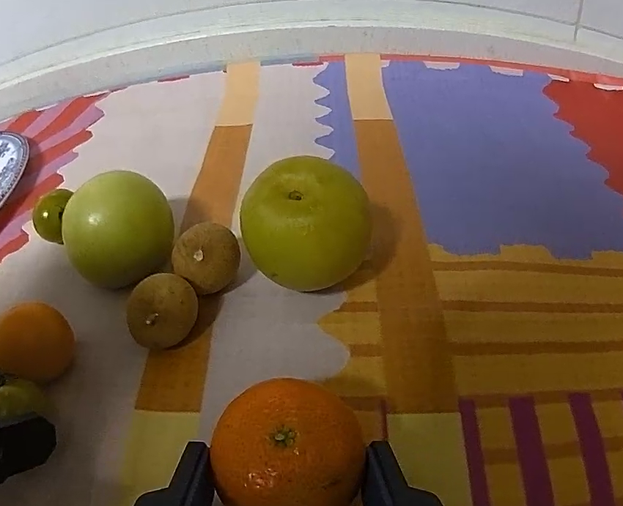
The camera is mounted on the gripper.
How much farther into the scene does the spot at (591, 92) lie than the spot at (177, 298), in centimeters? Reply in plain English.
14.5 cm, approximately.

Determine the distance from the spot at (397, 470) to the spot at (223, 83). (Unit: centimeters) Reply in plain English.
Just about 29.4 cm.

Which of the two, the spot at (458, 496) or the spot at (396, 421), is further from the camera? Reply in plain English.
Farther: the spot at (396, 421)

